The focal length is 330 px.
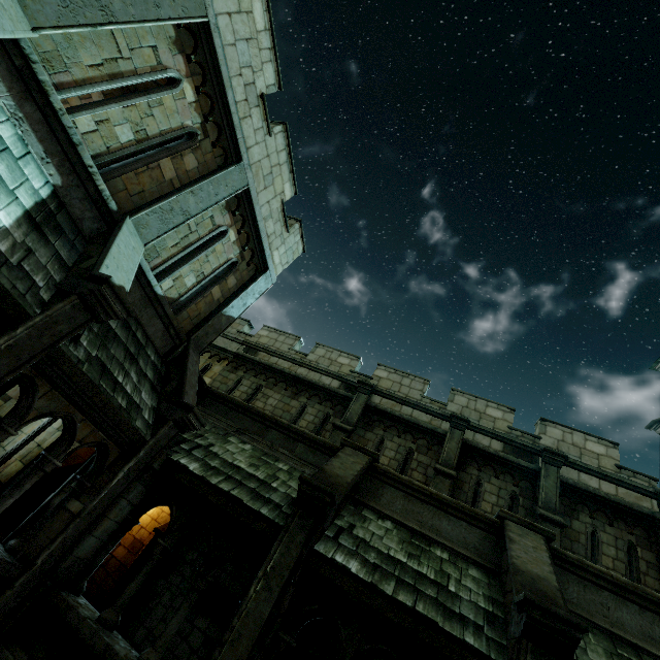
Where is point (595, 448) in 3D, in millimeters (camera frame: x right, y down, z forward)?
(8487, 3774, 10547)

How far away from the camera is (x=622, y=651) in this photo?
16.5ft

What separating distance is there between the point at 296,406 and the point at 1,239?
33.2 ft

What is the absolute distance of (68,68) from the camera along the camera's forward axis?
198 inches

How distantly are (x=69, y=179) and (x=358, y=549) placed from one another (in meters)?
7.85

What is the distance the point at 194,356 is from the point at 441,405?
8.69 metres

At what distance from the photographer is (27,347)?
13.8ft

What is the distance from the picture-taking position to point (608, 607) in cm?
564

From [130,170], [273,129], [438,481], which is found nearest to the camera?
[130,170]

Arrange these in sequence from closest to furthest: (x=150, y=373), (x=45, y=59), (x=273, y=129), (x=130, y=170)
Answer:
1. (x=45, y=59)
2. (x=130, y=170)
3. (x=150, y=373)
4. (x=273, y=129)

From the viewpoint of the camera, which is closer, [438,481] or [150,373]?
[150,373]

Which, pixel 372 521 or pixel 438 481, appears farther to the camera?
pixel 438 481

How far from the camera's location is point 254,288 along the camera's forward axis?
10.0 metres

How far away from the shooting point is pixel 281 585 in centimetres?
489

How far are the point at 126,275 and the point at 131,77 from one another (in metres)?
3.50

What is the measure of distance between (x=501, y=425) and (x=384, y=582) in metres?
8.02

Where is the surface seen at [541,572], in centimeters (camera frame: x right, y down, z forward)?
(335, 383, 521)

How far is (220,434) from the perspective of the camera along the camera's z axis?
8.04 metres

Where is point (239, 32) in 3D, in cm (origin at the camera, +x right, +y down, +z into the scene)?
(-197, -651, 722)

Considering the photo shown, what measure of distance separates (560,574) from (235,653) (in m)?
5.69

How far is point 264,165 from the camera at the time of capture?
9023mm

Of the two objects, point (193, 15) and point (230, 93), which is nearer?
point (193, 15)

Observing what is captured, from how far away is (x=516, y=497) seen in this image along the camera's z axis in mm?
9891
